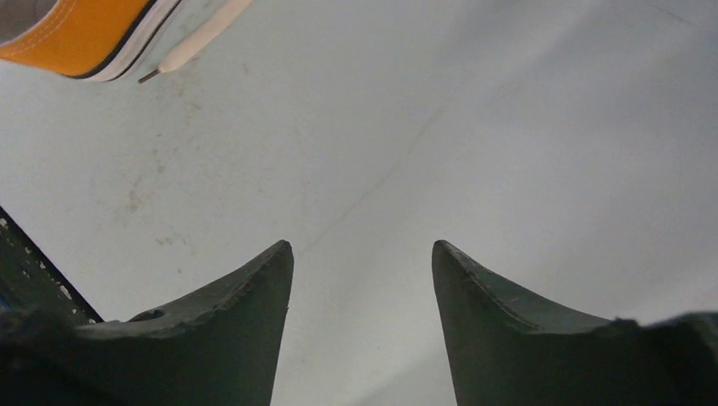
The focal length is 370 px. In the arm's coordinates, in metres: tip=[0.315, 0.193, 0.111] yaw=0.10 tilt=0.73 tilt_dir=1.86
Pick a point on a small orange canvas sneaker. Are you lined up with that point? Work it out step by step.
Small orange canvas sneaker: at (80, 38)
Where the gripper would land if lowered straight down: (388, 203)
Gap right in the picture ≈ -0.177 m
Gap up in the picture ≈ 0.106 m
Picture right, in the arm's axes = (cos(yaw), sin(yaw)) = (cos(0.10), sin(0.10)) = (0.995, 0.100)
Picture up, in the arm's axes = (-sin(yaw), cos(yaw)) = (-0.100, 0.995)
Move = gap right · picture right + gap up · picture up = -0.177 · (0.995, 0.100) + 0.106 · (-0.100, 0.995) = (-0.187, 0.088) m
New position = tip + move = (0.315, 0.193) + (-0.187, 0.088) = (0.128, 0.281) m
Length of the move = √((-0.187)² + 0.088²) = 0.207 m
Lined up (within 0.02 m)? 0.207 ≥ 0.02, so no
